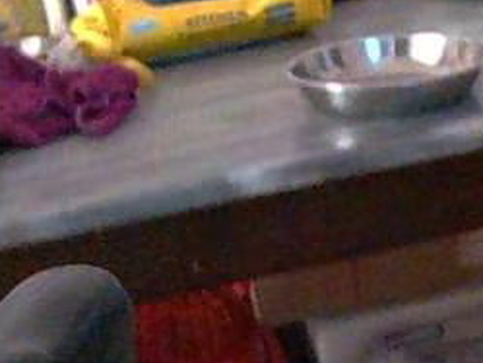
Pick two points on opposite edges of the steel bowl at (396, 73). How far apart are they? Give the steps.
Real span ≈ 13.0 cm
Endpoints: (297, 85), (482, 64)
Apparent span = √((482 - 297)² + (85 - 64)²) = 186 px
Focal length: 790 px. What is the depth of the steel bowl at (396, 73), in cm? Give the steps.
Distance = focal length · real span / apparent span = 790 · 13.0 / 186 = 55.2 cm
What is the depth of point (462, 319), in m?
1.124
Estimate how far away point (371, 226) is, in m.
0.560
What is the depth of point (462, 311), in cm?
113.5
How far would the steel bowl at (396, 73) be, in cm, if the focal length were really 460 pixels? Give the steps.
Distance = focal length · real span / apparent span = 460 · 13.0 / 186 = 32.2 cm
